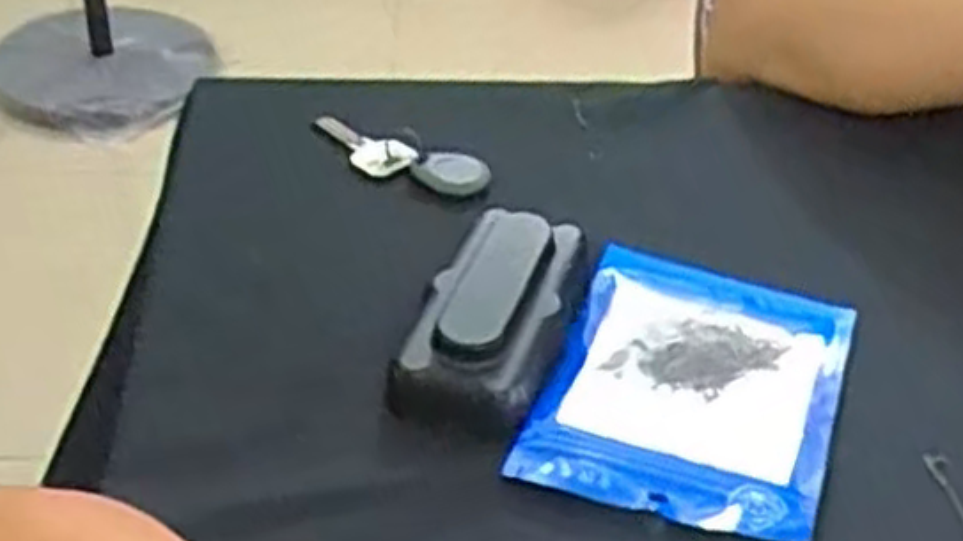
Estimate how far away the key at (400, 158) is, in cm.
56.6
